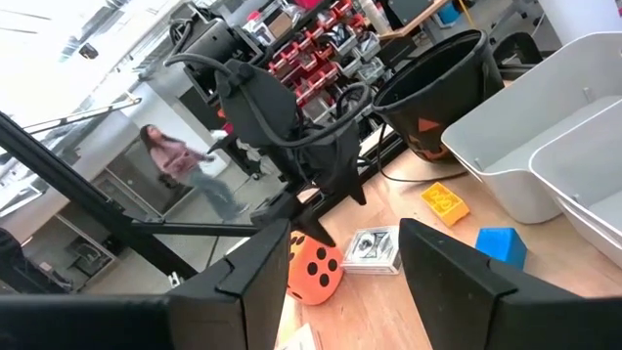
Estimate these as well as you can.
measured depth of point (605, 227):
19.4 centimetres
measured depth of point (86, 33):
358.0 centimetres
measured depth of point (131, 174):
464.3 centimetres
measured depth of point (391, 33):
212.1 centimetres
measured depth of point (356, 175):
42.2 centimetres
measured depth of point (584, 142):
26.1 centimetres
